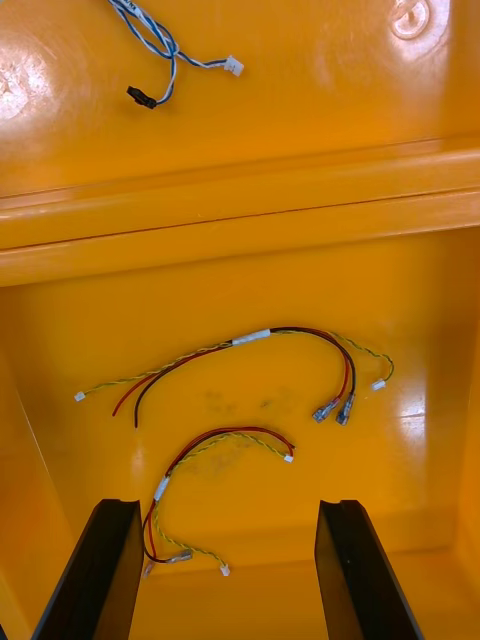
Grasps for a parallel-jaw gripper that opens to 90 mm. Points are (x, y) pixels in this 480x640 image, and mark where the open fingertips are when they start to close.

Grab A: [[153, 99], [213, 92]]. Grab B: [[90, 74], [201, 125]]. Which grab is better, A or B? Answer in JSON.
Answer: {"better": "B", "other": "finger_hits_object"}

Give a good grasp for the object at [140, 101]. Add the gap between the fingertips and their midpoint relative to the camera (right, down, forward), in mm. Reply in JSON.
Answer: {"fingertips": [[139, 131], [154, 70]], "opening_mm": 28, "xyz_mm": [-42, -108, 193]}

